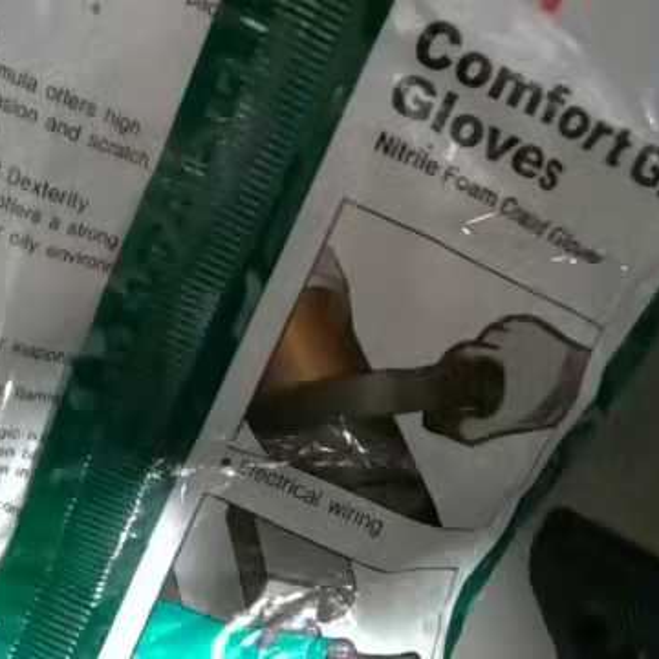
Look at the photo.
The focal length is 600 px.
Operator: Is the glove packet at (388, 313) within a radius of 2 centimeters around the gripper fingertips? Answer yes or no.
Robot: No
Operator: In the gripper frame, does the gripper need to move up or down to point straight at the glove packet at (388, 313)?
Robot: Up
